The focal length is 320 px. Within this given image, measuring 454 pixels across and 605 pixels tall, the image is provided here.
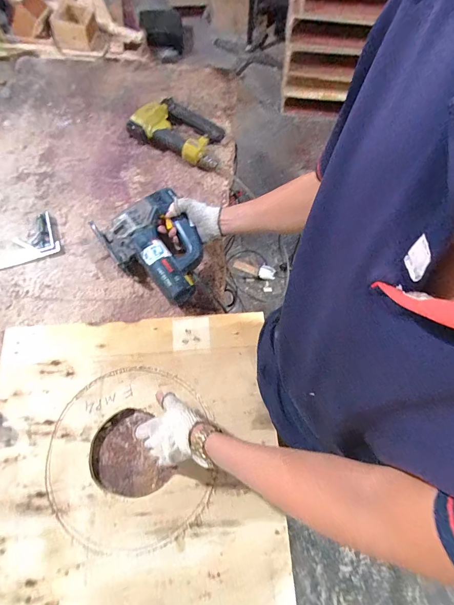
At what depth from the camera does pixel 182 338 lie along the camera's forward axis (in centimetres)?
64.0

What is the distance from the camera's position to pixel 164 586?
0.50 metres

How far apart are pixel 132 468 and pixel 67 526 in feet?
0.43

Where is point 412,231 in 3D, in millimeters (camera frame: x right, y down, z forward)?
(118, -45, 202)

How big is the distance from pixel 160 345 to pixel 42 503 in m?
0.33

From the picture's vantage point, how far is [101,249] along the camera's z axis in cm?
71.1

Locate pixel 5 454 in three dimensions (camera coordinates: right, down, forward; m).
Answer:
(-0.396, 0.272, 0.566)

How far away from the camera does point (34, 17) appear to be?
1423mm

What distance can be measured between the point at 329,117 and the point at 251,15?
656 mm

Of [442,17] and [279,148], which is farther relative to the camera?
[279,148]

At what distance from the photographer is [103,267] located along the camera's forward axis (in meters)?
0.70

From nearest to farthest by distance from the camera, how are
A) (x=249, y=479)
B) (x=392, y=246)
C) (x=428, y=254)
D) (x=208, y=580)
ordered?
(x=428, y=254) → (x=392, y=246) → (x=249, y=479) → (x=208, y=580)

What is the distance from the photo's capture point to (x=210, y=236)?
2.186 ft

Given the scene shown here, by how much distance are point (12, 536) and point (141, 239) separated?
56.4cm

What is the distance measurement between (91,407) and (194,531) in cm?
28.2

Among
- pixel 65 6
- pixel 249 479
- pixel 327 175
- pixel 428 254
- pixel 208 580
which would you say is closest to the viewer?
pixel 428 254

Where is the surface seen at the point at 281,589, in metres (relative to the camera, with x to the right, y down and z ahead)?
(0.087, 0.463, 0.509)

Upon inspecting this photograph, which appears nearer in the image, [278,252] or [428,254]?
[428,254]

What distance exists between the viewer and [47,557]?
1.697 ft

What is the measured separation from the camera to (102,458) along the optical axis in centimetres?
57.5

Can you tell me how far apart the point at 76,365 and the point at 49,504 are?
0.24 m

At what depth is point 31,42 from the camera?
1508 mm

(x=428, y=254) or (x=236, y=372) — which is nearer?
(x=428, y=254)
